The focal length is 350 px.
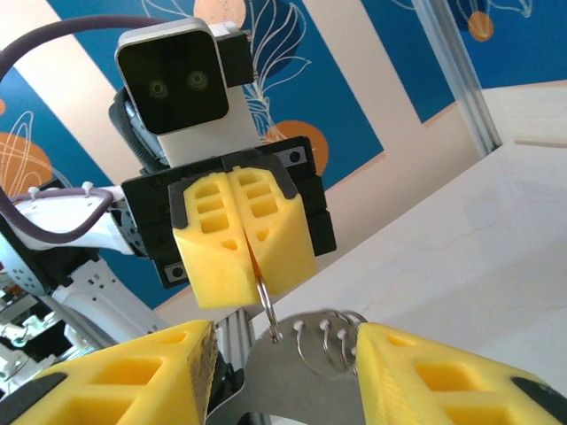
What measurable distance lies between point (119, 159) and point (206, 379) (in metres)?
0.725

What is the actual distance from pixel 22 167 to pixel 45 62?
0.211m

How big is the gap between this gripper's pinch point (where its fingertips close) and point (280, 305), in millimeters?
694

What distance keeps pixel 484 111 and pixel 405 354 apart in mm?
900

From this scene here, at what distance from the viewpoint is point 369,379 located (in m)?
0.081

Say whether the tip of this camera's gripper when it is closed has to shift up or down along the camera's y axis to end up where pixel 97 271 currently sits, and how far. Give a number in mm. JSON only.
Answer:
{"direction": "down", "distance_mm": 45}

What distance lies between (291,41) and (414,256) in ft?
1.640

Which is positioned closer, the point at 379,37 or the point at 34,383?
the point at 34,383

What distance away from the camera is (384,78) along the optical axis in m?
0.775

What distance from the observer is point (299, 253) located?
12.4 cm

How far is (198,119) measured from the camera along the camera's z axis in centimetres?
17.5

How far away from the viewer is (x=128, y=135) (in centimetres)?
25.8

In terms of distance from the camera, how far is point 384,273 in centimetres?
65.2

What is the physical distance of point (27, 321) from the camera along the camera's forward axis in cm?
111.2

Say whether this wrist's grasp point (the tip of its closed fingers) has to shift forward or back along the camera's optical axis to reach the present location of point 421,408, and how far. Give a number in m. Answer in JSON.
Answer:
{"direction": "back", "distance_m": 0.038}

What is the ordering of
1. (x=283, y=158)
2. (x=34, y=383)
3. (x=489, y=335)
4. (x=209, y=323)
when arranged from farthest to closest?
(x=489, y=335)
(x=283, y=158)
(x=209, y=323)
(x=34, y=383)

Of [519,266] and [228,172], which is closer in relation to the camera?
[228,172]

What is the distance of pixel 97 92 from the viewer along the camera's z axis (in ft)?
2.236

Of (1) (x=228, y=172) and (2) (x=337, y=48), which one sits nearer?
(1) (x=228, y=172)

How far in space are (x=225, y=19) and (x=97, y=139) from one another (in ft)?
1.160

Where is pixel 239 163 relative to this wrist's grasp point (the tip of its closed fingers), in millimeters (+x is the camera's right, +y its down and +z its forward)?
(-21, -57, 73)

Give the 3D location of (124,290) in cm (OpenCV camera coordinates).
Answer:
(-21.7, 10.8, 47.8)

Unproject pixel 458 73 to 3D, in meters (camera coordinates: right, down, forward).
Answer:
(0.398, -0.314, 0.777)

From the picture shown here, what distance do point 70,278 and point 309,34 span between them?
631mm

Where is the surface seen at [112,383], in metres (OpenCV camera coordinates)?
(-0.033, 0.033, 0.067)

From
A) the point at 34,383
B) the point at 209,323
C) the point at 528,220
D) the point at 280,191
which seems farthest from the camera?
the point at 528,220

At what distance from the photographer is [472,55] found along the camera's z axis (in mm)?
746
